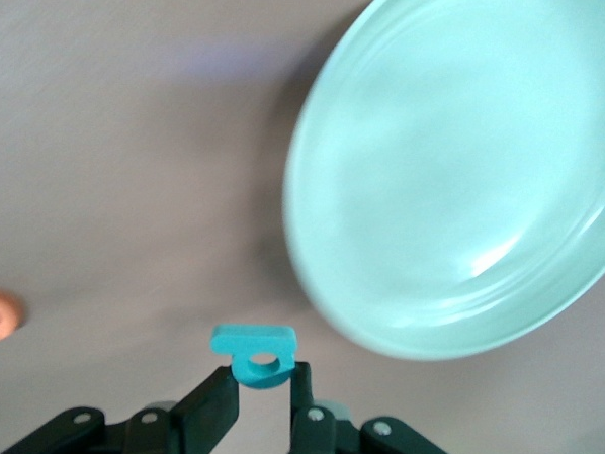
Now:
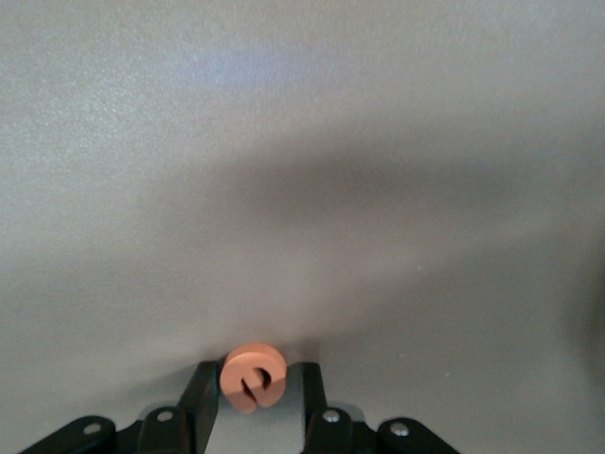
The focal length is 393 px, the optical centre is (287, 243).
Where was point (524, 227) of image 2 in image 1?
[174, 166]
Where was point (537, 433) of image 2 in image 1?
[243, 320]
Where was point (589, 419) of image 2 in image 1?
[278, 303]
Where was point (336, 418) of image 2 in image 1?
on the gripper
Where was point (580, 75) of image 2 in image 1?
[175, 36]
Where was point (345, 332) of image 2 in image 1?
[56, 270]
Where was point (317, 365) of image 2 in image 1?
on the gripper
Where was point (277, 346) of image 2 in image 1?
[2, 290]
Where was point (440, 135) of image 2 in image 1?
[73, 100]
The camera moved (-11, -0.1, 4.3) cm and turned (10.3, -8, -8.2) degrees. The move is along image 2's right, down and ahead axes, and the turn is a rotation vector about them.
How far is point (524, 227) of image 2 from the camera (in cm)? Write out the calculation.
In image 1: (174, 166)
Lens distortion: small
With the camera's turn undone = (174, 166) rotated by (-10.3, 8, 8.2) degrees = (240, 228)
Parallax in x = 240 - 524 = -284 px
Pixels from centre = 240 - 287 = -47 px
Depth = (focal length * move right - pixels from centre * move ahead) / parallax = (393 * (-11) - (-47) * 4.3) / (-284) = (-4323 - (-202.1)) / (-284) = -4120.9 / (-284) = 14.5 cm
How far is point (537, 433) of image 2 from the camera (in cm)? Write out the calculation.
In image 1: (243, 320)
Lens distortion: small
With the camera's turn undone = (243, 320) rotated by (-10.3, 8, 8.2) degrees = (281, 392)
Parallax in x = 281 - 537 = -256 px
Pixels from centre = 281 - 287 = -6 px
Depth = (focal length * move right - pixels from centre * move ahead) / parallax = (393 * (-11) - (-6) * 4.3) / (-256) = (-4323 - (-25.8)) / (-256) = -4297.2 / (-256) = 16.8 cm
